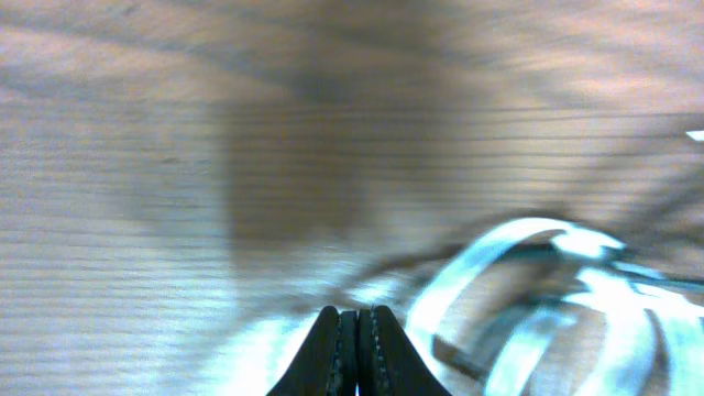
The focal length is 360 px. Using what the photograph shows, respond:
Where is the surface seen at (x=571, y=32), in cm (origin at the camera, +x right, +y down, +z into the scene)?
(7.8, -6.0, 12.8)

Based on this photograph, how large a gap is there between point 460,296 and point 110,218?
0.12 meters

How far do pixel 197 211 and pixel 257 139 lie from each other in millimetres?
32

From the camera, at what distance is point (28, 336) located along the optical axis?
117mm

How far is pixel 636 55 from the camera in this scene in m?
0.13

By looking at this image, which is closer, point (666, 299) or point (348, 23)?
point (348, 23)

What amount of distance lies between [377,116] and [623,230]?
0.349 feet

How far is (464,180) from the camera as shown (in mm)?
129

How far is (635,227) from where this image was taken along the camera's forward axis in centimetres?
13.9

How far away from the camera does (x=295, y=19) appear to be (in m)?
0.12

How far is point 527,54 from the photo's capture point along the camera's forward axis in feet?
0.42

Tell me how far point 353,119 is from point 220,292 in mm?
75

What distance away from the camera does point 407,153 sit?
0.412 feet

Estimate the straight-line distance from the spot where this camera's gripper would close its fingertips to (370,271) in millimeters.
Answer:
35

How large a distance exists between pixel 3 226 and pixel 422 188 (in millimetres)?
138

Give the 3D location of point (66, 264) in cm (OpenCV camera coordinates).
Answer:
(-9.5, 2.2, 11.6)

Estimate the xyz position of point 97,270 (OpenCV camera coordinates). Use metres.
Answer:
(-0.085, 0.024, 0.118)

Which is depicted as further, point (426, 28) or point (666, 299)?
point (666, 299)

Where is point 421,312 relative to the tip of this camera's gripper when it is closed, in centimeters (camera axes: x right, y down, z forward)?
(2.6, 0.9, 3.7)

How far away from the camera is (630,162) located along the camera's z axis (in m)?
0.14

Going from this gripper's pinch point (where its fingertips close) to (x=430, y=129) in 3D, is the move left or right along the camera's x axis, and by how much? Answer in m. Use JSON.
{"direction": "right", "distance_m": 0.028}

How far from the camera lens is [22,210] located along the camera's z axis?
0.11m

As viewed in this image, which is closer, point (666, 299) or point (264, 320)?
point (264, 320)

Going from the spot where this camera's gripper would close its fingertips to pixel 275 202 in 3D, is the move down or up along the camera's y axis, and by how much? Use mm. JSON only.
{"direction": "up", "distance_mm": 32}

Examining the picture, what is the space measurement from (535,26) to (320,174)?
0.303 feet
